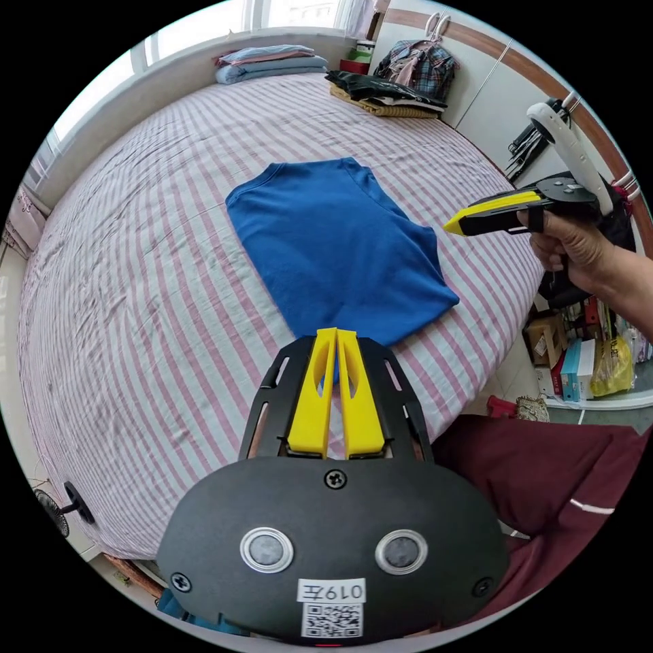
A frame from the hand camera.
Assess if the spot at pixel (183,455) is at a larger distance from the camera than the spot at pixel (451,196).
No
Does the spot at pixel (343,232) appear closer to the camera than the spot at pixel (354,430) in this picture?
No
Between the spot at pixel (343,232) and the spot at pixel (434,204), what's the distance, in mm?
251
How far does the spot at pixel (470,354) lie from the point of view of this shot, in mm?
271
